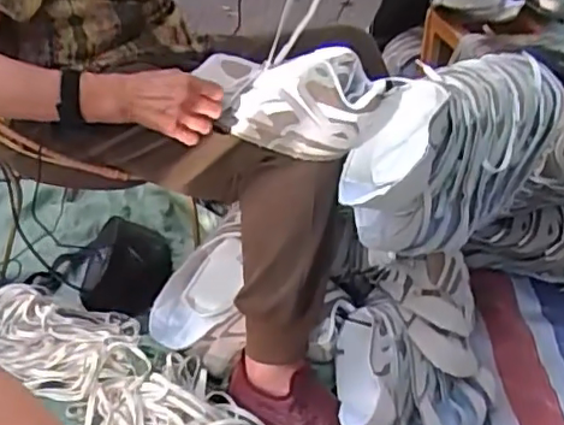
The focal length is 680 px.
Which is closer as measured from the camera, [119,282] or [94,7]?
[94,7]

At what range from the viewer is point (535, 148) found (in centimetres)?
89.6

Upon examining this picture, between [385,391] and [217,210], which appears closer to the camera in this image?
[385,391]

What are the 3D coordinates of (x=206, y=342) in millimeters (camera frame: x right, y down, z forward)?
(-112, 192, 1017)

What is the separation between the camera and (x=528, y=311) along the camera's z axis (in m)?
1.182

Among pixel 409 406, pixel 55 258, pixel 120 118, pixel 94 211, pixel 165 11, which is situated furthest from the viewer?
pixel 94 211

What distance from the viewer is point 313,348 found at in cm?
100.9

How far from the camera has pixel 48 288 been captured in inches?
45.28

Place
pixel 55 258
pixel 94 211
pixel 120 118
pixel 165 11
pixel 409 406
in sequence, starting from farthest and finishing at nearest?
1. pixel 94 211
2. pixel 55 258
3. pixel 165 11
4. pixel 409 406
5. pixel 120 118

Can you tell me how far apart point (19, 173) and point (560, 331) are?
88.6cm

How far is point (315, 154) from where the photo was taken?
854 millimetres

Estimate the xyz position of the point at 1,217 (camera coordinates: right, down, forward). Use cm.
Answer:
(-54.0, 0.9, 130.9)

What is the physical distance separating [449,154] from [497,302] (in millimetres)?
510

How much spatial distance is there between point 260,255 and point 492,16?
0.807 meters

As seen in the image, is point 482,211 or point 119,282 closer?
point 482,211

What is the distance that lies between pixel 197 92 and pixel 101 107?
4.45 inches

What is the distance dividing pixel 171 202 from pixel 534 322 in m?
0.731

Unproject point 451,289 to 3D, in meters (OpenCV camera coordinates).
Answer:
(0.244, 0.111, 0.993)

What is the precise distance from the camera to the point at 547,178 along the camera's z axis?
110.2 centimetres

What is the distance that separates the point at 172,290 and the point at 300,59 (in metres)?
0.410

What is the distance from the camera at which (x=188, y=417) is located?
0.915 metres

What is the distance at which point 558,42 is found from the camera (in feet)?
4.473

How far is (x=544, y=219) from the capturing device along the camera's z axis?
1155 millimetres
